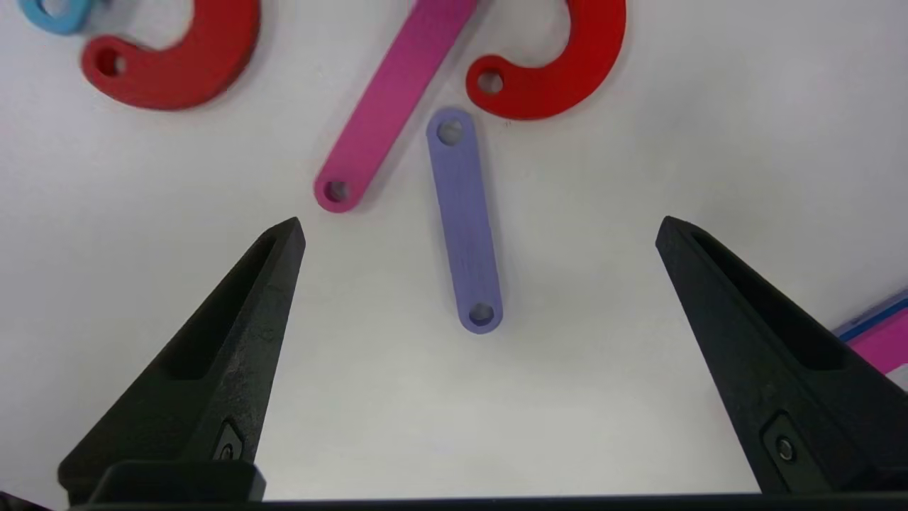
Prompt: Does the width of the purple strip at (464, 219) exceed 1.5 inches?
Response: no

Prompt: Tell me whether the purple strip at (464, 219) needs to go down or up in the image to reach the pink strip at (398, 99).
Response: up

